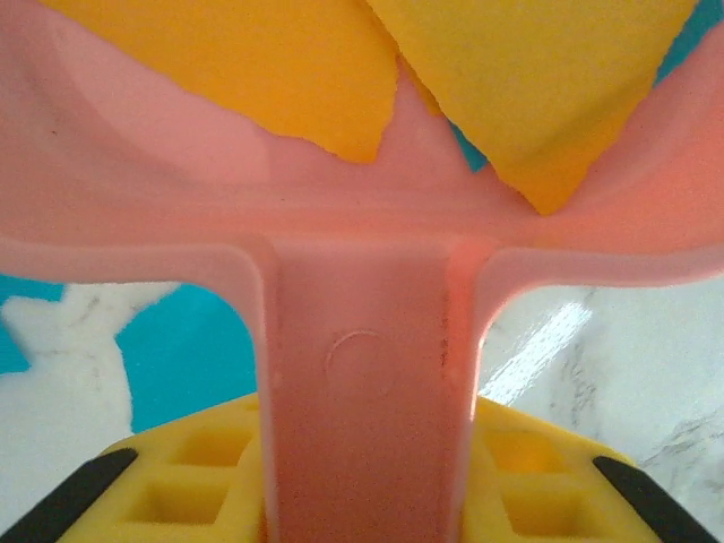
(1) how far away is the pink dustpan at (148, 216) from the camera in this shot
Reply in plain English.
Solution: It's about 6.7 centimeters away.
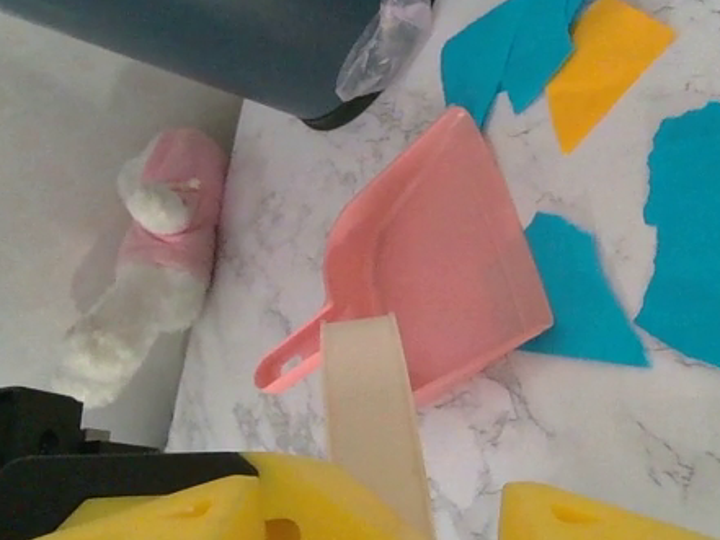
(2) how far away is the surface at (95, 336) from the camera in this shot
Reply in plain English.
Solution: It's about 56.0 centimeters away.
